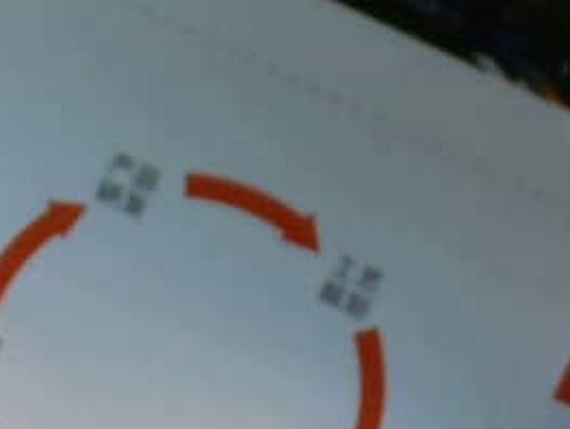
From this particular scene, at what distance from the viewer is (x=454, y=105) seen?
12.6cm

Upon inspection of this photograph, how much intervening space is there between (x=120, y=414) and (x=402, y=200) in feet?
0.112

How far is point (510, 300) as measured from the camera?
0.128 m

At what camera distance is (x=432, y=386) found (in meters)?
0.128

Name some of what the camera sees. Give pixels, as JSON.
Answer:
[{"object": "red ring diagram", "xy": [180, 384]}]

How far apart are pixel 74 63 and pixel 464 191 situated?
0.039 m

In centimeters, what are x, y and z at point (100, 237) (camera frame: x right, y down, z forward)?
(-1.8, 0.2, 12.6)

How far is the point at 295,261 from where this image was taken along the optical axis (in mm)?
127

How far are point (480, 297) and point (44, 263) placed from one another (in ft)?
0.138

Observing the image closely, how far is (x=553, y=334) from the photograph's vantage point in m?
0.128

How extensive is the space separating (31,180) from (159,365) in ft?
0.071

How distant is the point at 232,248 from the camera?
0.126 meters

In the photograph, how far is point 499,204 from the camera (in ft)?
0.417

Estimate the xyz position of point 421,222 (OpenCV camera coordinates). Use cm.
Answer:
(1.3, 0.1, 12.7)

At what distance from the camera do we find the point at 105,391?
0.128 metres
